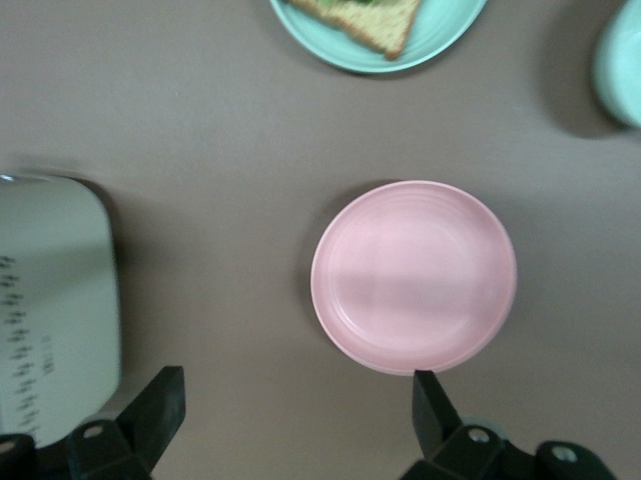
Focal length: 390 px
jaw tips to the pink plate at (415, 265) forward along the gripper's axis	24 cm
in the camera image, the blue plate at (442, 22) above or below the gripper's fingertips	above
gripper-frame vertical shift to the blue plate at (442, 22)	24 cm up
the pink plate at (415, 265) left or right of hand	right
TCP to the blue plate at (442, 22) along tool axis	20 cm
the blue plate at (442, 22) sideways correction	12 cm to the right
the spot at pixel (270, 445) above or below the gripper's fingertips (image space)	below
